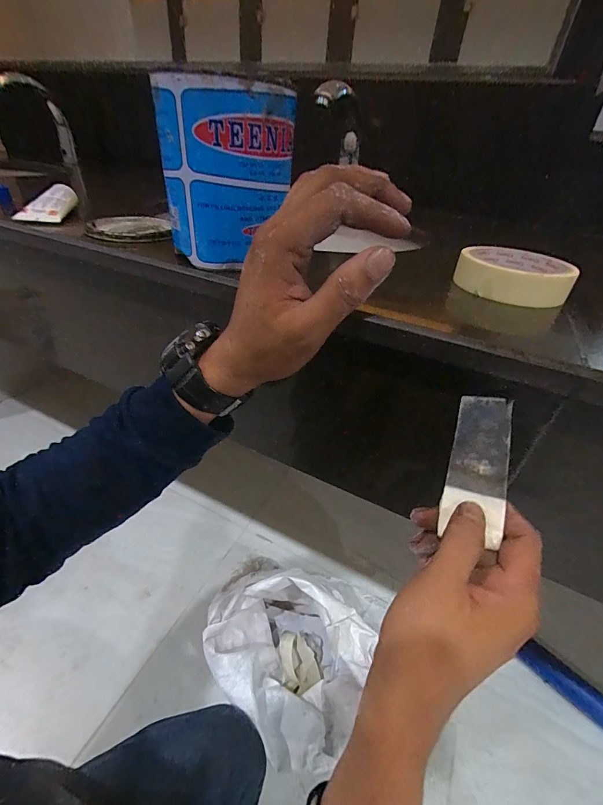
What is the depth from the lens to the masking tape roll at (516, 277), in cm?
30.4
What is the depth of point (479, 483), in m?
0.232
